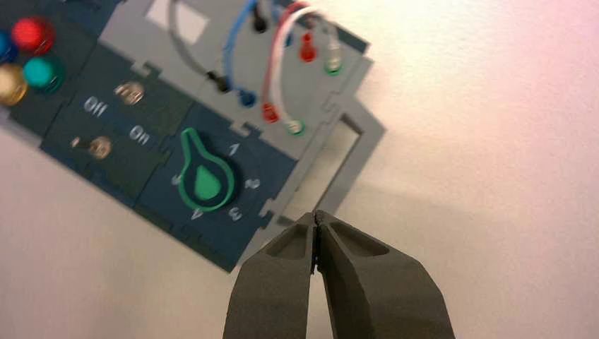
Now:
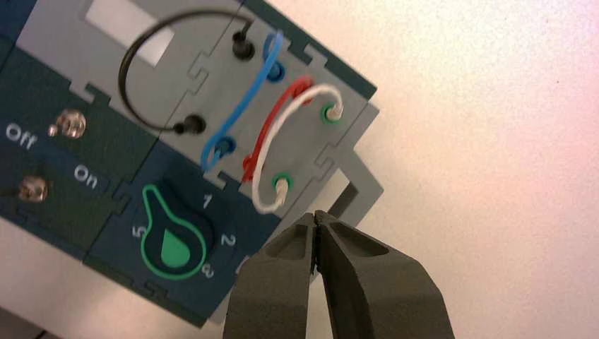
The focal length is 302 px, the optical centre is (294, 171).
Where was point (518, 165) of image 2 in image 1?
[465, 121]
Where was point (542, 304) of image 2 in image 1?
[567, 247]
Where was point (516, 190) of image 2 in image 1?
[475, 143]
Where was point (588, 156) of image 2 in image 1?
[528, 89]
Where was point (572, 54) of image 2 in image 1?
[463, 15]
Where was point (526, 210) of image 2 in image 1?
[496, 158]
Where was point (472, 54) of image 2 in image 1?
[376, 48]
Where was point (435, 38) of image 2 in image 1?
hidden
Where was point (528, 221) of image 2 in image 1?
[504, 168]
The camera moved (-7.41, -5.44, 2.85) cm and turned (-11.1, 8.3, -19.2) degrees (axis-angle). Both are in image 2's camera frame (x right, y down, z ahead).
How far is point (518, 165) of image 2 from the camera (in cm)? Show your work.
Same point in image 1: (465, 121)
Lens distortion: small
Corrected for the turn = (465, 121) rotated by (11.1, -8.3, 19.2) degrees = (432, 116)
Shift in x = 432 - 518 = -86 px
Pixels from centre = 432 - 294 = 138 px
Depth = (focal length · move right - pixels from centre · move ahead) / shift = (302 · (-7.41) - 138 · 2.85) / (-86) = (-2237.82 - 393.3) / (-86) = -2631.12 / (-86) = 30.6 cm
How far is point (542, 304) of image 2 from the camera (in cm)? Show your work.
Same point in image 1: (567, 247)
Lens distortion: small
Corrected for the turn = (567, 247) rotated by (11.1, -8.3, 19.2) degrees = (462, 249)
Shift in x = 462 - 542 = -80 px
Pixels from centre = 462 - 294 = 168 px
Depth = (focal length · move right - pixels from centre · move ahead) / shift = (302 · (-7.41) - 168 · 2.85) / (-80) = (-2237.82 - 478.8) / (-80) = -2716.62 / (-80) = 34.0 cm
